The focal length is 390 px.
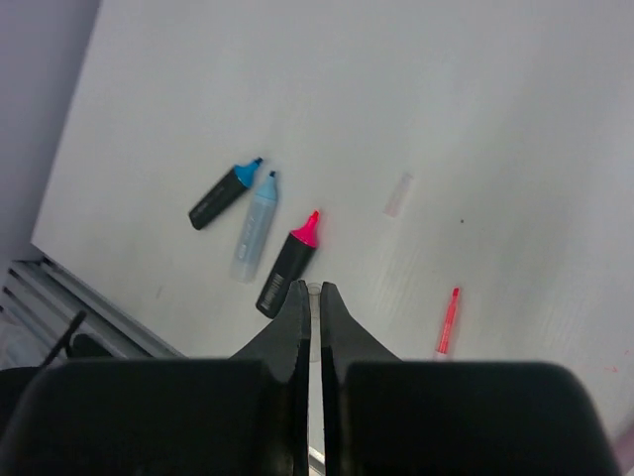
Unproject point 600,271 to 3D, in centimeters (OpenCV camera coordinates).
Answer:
(16.9, 1.7, 23.2)

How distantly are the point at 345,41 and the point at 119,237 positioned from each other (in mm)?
333

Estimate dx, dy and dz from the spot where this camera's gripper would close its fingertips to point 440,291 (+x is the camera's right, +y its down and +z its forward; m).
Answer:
(0.086, 0.015, 0.126)

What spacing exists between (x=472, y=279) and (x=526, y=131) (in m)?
0.106

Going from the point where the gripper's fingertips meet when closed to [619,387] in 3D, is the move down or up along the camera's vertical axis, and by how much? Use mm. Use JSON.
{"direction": "down", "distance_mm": 64}

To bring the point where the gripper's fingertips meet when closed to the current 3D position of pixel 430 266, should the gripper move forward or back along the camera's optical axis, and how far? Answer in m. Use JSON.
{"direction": "forward", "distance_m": 0.131}

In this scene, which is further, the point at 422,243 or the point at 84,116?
the point at 84,116

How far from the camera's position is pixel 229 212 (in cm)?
37.7

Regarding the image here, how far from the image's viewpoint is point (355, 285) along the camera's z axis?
1.006 ft

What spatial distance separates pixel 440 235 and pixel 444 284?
0.114 feet

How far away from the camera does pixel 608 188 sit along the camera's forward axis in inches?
9.21

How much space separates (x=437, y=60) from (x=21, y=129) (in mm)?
555

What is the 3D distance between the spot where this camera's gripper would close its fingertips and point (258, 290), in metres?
0.211

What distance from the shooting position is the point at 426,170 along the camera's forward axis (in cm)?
28.8

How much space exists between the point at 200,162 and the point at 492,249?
0.963 feet

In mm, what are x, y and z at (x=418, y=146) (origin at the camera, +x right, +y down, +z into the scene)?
(74, -73, 293)

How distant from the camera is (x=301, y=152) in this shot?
0.343 meters

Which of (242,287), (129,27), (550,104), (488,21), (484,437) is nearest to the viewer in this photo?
(484,437)

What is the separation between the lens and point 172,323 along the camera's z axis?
1.312 ft

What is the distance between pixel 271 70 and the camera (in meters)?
0.369

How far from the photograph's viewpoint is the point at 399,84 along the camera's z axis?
1.003ft

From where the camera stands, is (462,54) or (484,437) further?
(462,54)

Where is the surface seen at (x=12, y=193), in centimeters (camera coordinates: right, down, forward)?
(-43.9, -6.9, 54.6)

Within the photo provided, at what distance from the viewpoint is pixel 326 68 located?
34.0cm

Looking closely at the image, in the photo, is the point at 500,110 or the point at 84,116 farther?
the point at 84,116

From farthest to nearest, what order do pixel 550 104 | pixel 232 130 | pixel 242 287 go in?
1. pixel 232 130
2. pixel 242 287
3. pixel 550 104

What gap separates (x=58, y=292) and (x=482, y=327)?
20.89 inches
